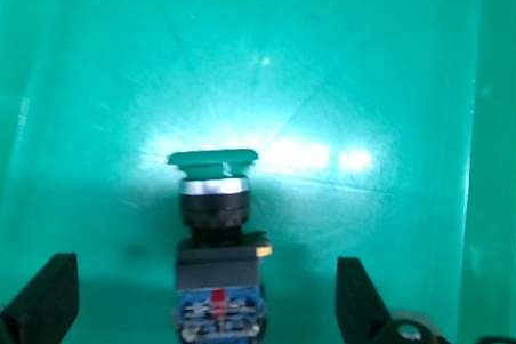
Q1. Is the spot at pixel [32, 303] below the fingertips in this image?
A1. Yes.

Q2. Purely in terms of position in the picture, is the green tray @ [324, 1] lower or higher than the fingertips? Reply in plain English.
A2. In the picture, the green tray @ [324, 1] appears higher than the fingertips.

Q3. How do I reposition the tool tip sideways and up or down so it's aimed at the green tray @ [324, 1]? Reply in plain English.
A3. Approximately 5.3 cm right and 10.5 cm up.

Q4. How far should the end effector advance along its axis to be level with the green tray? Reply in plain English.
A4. It's 6.8 cm.

